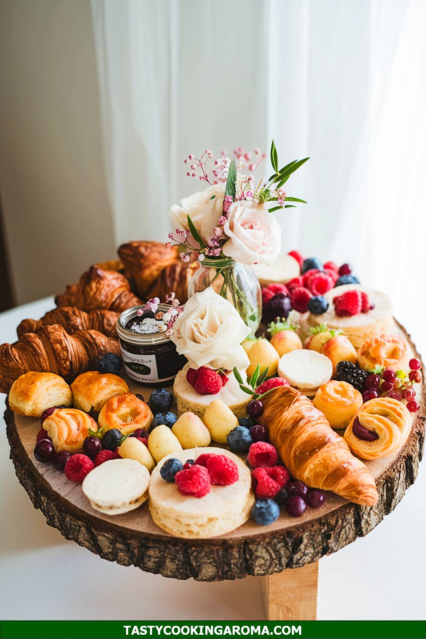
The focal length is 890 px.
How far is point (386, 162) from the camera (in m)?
0.869
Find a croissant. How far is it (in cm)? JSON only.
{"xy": [314, 448], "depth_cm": 59.6}
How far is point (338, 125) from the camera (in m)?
0.893
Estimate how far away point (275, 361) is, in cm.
70.0
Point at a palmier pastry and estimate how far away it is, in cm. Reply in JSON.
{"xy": [378, 428], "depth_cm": 61.4}
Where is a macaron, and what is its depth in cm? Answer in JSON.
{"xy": [117, 486], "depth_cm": 59.7}
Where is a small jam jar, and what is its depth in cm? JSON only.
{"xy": [148, 351], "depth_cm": 68.9}
